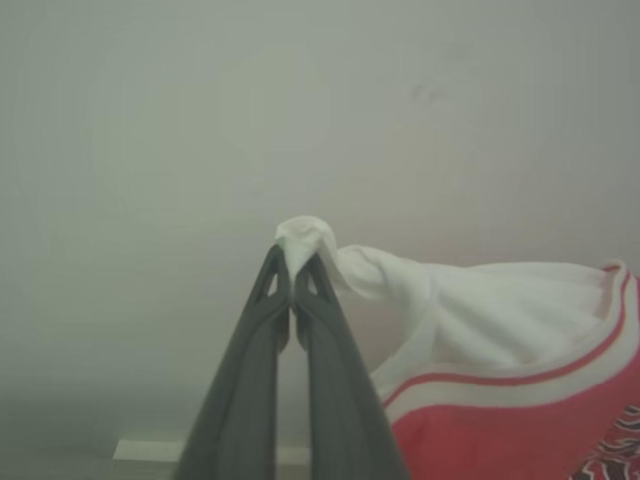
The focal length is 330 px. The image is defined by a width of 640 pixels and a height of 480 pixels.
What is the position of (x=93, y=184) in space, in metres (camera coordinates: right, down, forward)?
(-0.186, -0.046, 0.257)

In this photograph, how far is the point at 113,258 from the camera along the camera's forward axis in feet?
0.94

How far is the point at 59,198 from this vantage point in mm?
263

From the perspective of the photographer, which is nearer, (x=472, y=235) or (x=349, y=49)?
(x=349, y=49)

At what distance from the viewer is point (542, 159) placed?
0.887 feet

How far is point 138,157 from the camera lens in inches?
9.73

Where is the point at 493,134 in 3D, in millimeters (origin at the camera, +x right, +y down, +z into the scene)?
(129, -79, 246)

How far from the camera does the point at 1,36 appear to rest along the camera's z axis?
0.683ft

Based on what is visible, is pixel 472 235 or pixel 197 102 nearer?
pixel 197 102

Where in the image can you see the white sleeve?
(479, 307)

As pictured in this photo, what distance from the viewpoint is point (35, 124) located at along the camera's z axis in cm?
23.6

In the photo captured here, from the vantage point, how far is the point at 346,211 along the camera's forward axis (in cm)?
26.5

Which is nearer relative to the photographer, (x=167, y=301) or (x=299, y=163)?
(x=299, y=163)

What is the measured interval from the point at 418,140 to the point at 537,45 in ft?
0.38

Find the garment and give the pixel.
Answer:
(546, 399)

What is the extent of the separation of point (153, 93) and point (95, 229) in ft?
0.43

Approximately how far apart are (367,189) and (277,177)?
0.231ft

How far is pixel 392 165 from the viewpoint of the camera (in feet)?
0.83

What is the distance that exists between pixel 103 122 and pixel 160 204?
0.07 meters
